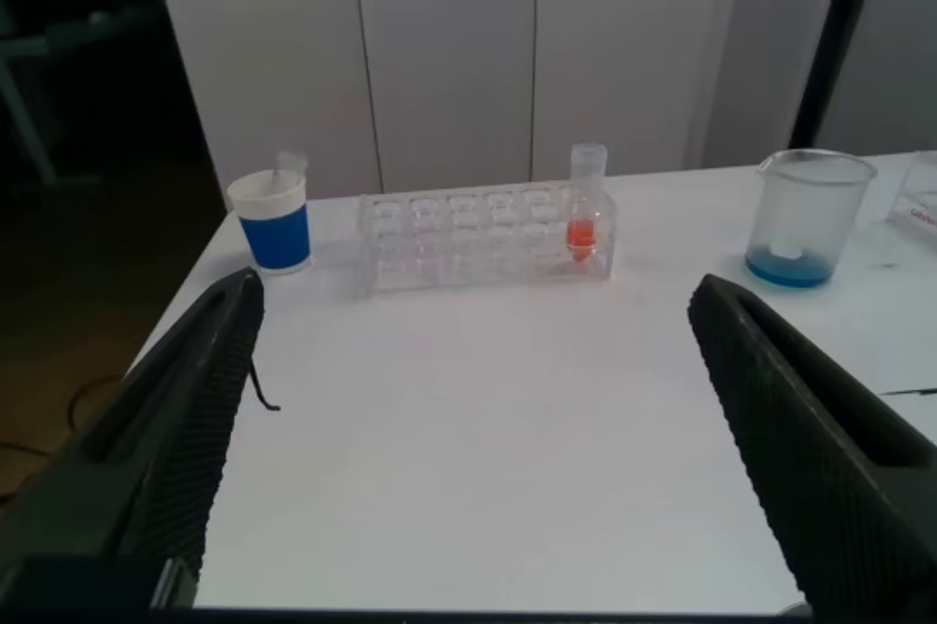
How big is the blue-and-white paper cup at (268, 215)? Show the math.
Physical size ≈ 10.5 cm
Endpoints: (265, 172), (273, 272)
Size in pixels = sqrt((273 - 265)^2 + (272 - 172)^2) = 100 px
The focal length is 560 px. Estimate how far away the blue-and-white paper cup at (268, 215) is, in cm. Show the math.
Distance = focal length * physical size / size in pixels = 560 * 10.5 / 100 = 58.8 cm
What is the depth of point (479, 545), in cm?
32.7
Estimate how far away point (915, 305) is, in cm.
47.1
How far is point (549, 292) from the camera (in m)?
0.529
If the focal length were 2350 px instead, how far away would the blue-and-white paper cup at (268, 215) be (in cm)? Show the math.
Distance = focal length * physical size / size in pixels = 2350 * 10.5 / 100 = 246.8 cm
